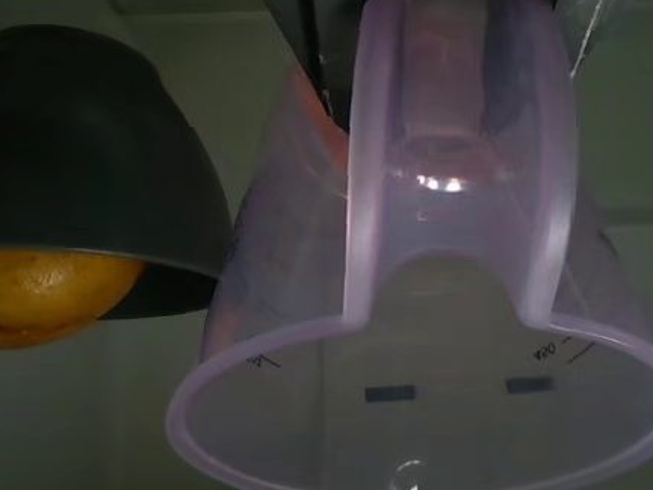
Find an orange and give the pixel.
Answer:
[9,291]

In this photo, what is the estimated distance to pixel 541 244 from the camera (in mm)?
63

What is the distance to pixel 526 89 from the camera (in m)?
0.064

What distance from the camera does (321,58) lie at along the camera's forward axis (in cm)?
7.4

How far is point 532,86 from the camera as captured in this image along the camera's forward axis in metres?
0.063

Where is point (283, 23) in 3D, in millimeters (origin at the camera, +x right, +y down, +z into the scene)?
(-5, -26, 70)

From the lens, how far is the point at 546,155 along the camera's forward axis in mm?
60

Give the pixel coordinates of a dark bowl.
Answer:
[47, 162]

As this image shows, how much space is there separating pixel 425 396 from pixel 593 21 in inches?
4.11

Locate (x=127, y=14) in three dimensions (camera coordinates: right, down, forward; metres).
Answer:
(-0.133, -0.154, 0.407)

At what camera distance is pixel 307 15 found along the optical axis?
0.222ft

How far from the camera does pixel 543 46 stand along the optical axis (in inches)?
2.51

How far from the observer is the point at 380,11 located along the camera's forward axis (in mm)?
66
